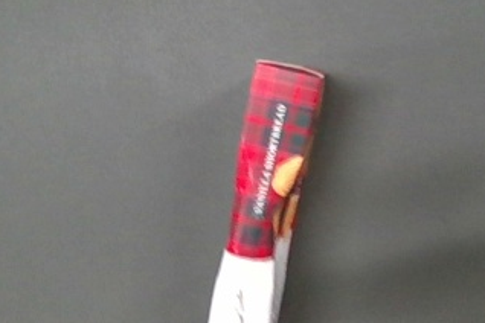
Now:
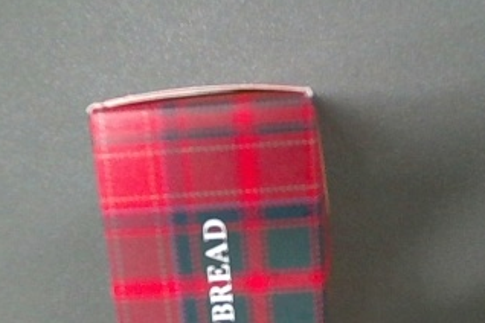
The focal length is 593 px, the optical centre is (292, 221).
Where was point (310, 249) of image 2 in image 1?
[308, 118]
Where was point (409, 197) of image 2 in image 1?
[344, 120]
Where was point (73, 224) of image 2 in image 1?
[187, 112]
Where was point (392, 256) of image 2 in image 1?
[333, 147]
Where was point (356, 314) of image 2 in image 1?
[313, 172]
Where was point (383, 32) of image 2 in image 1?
[343, 45]
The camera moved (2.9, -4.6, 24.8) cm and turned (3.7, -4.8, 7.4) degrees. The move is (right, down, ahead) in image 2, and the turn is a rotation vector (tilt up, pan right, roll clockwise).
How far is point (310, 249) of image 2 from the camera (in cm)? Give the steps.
In image 1: (308, 118)
Lens distortion: small
Corrected for the turn = (308, 118) rotated by (-3.7, 4.8, -7.4) degrees = (347, 152)
Parallax in y = 152 - 249 = -97 px
Pixels from centre = 152 - 221 = -69 px
Depth = (focal length * move down - pixels from centre * move ahead) / parallax = (593 * (-4.6) - (-69) * 24.8) / (-97) = (-2727.8 - (-1711.2)) / (-97) = -1016.6 / (-97) = 10.5 cm
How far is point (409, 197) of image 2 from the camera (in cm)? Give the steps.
In image 1: (344, 120)
Lens distortion: small
Corrected for the turn = (344, 120) rotated by (-3.7, 4.8, -7.4) degrees = (383, 149)
Parallax in y = 149 - 197 = -48 px
Pixels from centre = 149 - 221 = -72 px
Depth = (focal length * move down - pixels from centre * move ahead) / parallax = (593 * (-4.6) - (-72) * 24.8) / (-48) = (-2727.8 - (-1785.6)) / (-48) = -942.2 / (-48) = 19.6 cm
